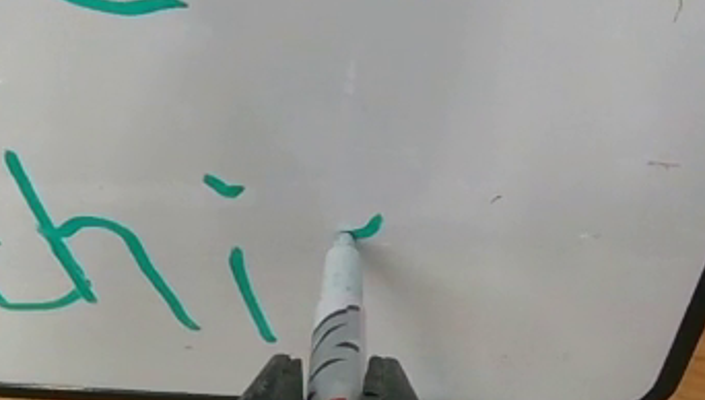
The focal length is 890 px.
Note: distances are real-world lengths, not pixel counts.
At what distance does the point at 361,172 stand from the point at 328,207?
0.012 metres

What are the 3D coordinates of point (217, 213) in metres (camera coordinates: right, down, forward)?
(-0.029, 0.003, 0.191)

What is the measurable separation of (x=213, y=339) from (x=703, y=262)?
0.378 feet

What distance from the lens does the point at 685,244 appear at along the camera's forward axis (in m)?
0.187

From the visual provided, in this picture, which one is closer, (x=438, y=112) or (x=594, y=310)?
(x=438, y=112)

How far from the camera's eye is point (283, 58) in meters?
0.168

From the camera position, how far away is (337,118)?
0.571 feet

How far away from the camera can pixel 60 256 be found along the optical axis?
0.203 metres

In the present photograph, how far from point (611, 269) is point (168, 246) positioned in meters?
0.098

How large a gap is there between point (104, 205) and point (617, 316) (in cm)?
11.8

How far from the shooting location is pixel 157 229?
195 mm

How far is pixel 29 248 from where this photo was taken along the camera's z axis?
0.664 ft

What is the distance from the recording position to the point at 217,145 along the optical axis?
0.181 metres

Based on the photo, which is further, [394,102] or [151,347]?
[151,347]

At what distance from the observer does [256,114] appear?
6.90 inches

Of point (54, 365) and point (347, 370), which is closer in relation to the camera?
point (347, 370)

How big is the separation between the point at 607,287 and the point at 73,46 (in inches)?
4.82

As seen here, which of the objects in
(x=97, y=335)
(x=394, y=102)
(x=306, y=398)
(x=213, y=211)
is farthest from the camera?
(x=97, y=335)

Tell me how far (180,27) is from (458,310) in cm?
8.8

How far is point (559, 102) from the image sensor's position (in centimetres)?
16.8

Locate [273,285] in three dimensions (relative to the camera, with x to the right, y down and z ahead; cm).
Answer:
(-1.8, 2.0, 20.3)

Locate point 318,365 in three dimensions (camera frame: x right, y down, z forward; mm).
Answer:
(-6, 27, 143)

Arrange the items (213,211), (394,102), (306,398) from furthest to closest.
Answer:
(213,211) → (394,102) → (306,398)
